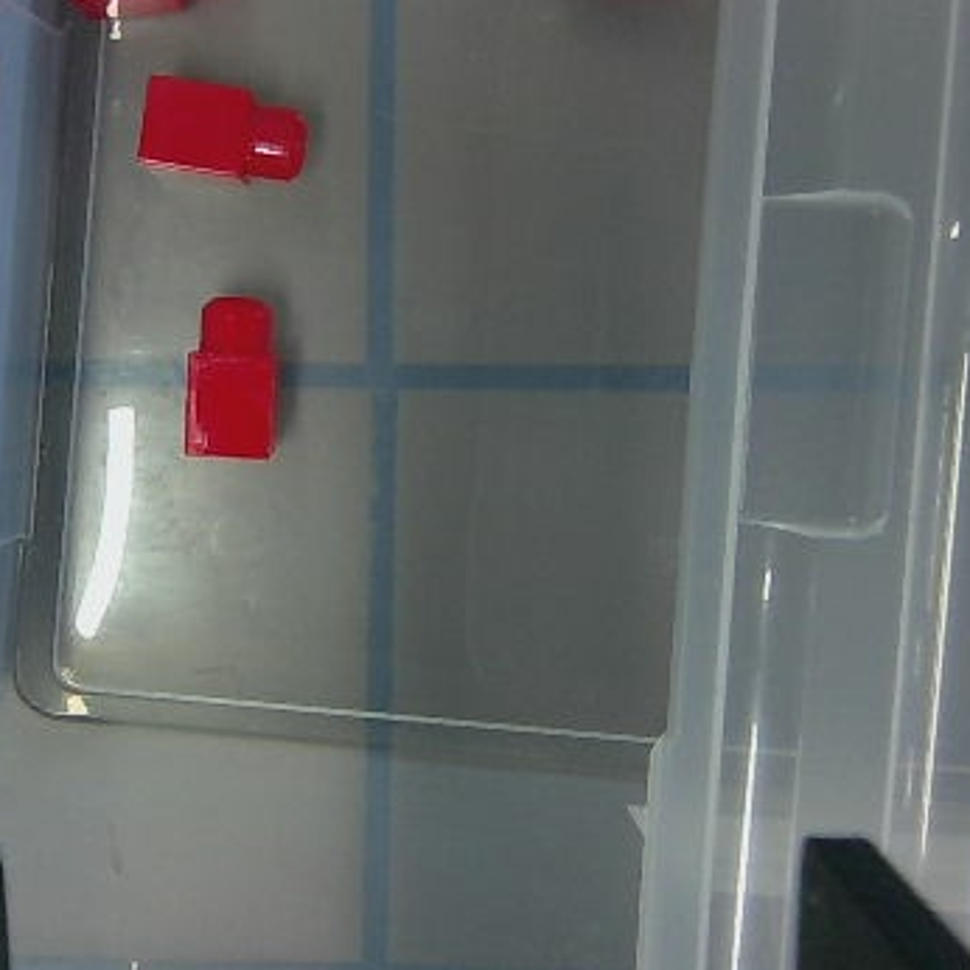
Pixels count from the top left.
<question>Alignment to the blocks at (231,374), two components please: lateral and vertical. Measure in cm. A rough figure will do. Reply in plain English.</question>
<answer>Shift 4 cm to the left and 3 cm up.</answer>
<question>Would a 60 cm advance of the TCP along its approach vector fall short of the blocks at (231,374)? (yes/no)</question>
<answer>No</answer>
